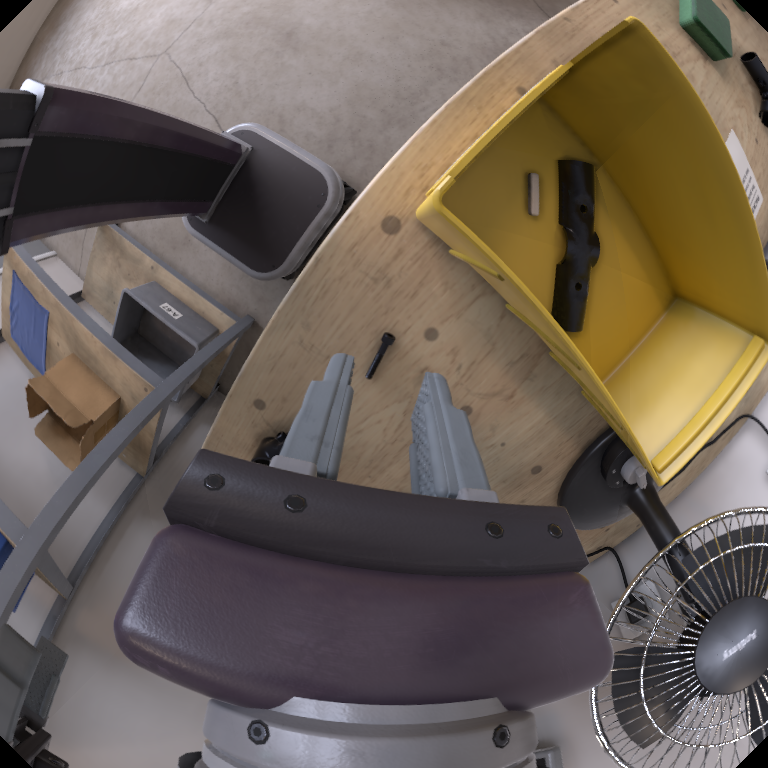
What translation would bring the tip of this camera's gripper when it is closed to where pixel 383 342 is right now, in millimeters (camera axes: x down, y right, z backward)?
(-33, -1, -78)

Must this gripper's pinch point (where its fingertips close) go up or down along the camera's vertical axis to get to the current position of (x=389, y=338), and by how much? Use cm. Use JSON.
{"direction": "up", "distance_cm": 3.5}

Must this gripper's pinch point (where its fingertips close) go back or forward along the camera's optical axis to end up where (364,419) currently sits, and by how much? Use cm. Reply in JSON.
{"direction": "forward", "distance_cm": 12.3}

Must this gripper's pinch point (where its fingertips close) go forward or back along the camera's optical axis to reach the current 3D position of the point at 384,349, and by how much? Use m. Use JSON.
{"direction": "forward", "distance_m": 0.083}

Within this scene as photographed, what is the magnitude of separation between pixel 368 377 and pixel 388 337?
0.04m

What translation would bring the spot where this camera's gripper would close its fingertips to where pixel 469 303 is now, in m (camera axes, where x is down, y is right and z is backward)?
(-0.062, 0.064, -0.071)

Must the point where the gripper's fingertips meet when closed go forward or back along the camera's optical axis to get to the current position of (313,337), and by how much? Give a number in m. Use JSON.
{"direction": "forward", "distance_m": 0.087}

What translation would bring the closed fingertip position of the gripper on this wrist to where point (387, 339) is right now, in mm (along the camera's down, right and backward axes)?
(-35, 2, -76)

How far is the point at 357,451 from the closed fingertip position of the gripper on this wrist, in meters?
0.16

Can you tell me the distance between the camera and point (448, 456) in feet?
0.32

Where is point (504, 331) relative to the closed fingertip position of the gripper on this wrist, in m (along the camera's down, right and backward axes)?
(-0.044, 0.095, -0.080)

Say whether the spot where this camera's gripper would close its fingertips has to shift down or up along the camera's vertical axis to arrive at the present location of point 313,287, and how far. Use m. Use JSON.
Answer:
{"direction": "up", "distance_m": 0.073}

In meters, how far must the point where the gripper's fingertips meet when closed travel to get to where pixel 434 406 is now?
0.04

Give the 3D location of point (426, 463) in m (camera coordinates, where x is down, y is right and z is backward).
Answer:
(0.030, 0.016, -0.113)

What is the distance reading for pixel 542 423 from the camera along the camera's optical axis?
0.28 meters

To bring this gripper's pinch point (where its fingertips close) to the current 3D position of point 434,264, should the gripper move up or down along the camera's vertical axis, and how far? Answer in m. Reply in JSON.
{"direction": "up", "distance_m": 0.087}

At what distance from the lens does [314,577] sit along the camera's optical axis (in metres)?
0.04

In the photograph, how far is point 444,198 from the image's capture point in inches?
7.27
